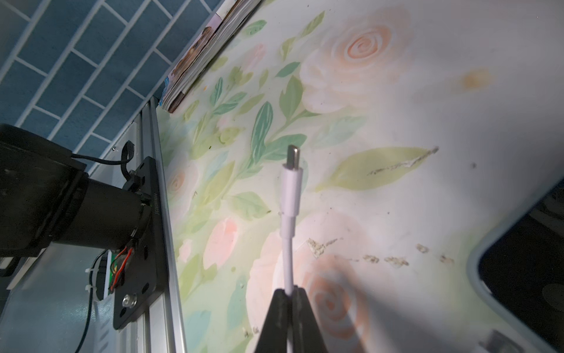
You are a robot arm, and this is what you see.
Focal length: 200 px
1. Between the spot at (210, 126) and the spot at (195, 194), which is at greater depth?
the spot at (210, 126)
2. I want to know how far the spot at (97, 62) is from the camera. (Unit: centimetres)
approximately 35.9 cm
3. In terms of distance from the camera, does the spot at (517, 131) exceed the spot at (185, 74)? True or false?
false
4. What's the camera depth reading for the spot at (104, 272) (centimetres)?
approximately 24.8 cm
